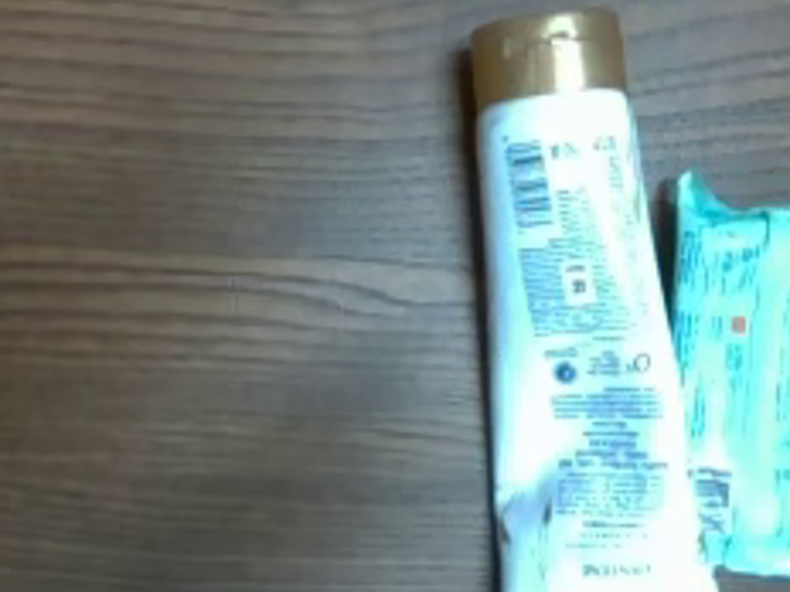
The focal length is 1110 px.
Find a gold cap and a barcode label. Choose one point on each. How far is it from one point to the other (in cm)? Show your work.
Gold cap: at (556, 52), depth ≈ 33.1 cm
Barcode label: at (526, 154), depth ≈ 33.1 cm
Difference in the image plane ≈ 3.2 cm
Depth difference = 33.1 - 33.1 = 0.0 cm
Total distance = √(difference in the image plane² + depth difference²) = √(3.2² + 0.0²) = 3.2 cm
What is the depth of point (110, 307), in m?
0.355
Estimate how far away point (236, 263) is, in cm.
36.1
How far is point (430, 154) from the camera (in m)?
0.370
